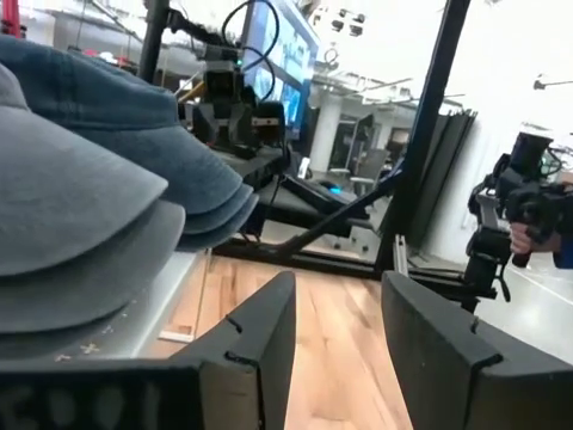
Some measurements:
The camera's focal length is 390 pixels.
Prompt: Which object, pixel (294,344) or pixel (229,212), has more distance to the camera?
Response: Pixel (229,212).

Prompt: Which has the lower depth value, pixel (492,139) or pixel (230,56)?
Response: Pixel (230,56).

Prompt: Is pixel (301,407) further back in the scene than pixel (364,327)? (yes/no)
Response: No.

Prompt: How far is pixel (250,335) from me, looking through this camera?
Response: Around 6.9 centimeters.

